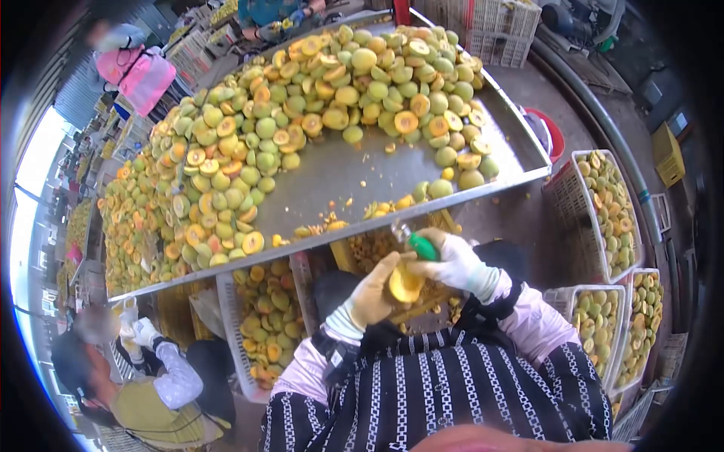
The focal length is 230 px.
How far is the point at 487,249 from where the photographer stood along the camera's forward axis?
87.3cm

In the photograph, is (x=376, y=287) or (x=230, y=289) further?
(x=230, y=289)

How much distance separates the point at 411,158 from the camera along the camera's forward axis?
57.1 centimetres

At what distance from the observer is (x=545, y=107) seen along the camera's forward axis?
0.973m

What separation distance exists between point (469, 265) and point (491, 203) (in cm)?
73.3

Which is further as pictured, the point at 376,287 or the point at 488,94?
the point at 488,94

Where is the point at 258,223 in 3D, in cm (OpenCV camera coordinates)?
(-29.5, -1.1, 63.3)

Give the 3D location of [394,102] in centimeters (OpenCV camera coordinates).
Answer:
(9.2, -33.0, 54.4)

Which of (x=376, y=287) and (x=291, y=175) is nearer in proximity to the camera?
(x=376, y=287)

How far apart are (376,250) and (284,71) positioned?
2.394ft

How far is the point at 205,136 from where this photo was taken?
507 mm

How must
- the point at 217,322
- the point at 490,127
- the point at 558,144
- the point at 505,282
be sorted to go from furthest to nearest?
the point at 217,322
the point at 558,144
the point at 490,127
the point at 505,282

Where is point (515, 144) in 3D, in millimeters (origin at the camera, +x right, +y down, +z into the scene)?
(438, -231, 512)

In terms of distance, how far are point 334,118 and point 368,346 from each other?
0.587 m

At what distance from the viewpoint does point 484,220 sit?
873 millimetres

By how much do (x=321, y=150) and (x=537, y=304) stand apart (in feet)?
2.122

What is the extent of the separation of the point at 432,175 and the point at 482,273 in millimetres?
320

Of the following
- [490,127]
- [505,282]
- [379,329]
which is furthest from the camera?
[490,127]

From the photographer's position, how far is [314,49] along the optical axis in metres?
0.487

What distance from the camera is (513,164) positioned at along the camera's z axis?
0.498 meters

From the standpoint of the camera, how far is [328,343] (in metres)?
0.324

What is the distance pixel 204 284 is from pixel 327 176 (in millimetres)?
810

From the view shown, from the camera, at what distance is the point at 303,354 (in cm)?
32.3
